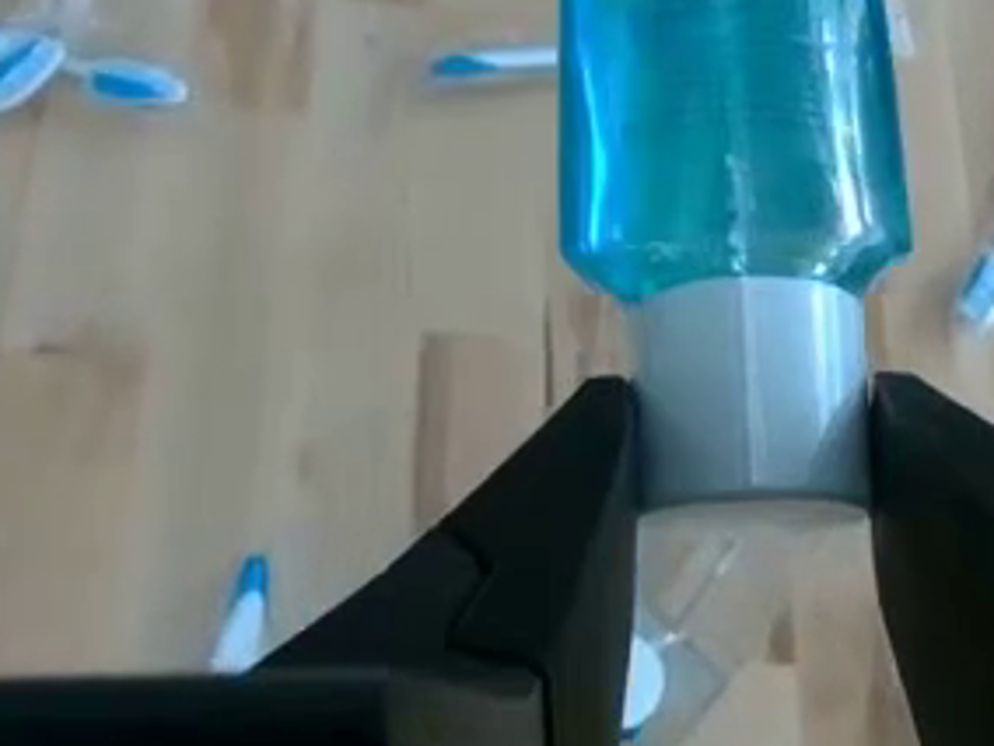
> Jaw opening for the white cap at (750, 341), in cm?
2.1 cm, roughly.
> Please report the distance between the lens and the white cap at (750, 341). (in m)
0.102 m from the camera.
